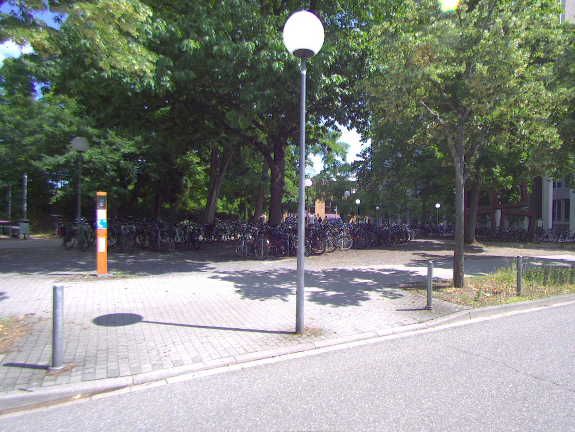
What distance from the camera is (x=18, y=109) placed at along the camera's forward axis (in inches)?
938

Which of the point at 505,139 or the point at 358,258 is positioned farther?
the point at 358,258

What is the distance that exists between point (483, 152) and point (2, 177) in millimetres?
29128

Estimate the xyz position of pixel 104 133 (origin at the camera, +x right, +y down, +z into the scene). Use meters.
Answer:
(-11.19, -4.84, 22.52)

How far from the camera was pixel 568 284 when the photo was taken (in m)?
7.88

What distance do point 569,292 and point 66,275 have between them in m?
10.6

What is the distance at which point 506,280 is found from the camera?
7732 millimetres

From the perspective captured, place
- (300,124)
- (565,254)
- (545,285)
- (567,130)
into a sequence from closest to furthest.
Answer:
(300,124)
(545,285)
(567,130)
(565,254)

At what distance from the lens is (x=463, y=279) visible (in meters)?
7.78

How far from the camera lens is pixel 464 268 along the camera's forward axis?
32.4ft

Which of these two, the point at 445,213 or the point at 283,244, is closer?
the point at 283,244

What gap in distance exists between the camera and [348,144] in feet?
109

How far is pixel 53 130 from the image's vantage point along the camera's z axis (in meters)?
21.2

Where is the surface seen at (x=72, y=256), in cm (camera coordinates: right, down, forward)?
(-592, 109, 1022)

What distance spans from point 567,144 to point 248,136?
39.2 ft

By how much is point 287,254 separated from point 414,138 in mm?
5503

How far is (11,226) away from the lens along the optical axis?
63.0ft

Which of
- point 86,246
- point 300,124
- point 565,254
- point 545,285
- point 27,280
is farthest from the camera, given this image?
point 565,254

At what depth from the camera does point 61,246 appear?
12817 mm

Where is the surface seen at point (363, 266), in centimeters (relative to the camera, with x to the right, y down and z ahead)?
(212, 135, 971)

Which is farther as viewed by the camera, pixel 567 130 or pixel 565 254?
pixel 565 254

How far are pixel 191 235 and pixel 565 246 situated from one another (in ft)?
66.4

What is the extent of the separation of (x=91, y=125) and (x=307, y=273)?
63.4ft
